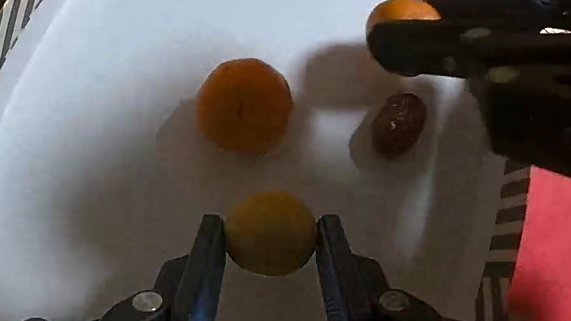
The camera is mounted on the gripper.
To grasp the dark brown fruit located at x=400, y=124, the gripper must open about 1.9 centimeters.
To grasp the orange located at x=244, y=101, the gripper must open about 3.3 centimeters.
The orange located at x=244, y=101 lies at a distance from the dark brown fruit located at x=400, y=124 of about 6.3 centimeters.
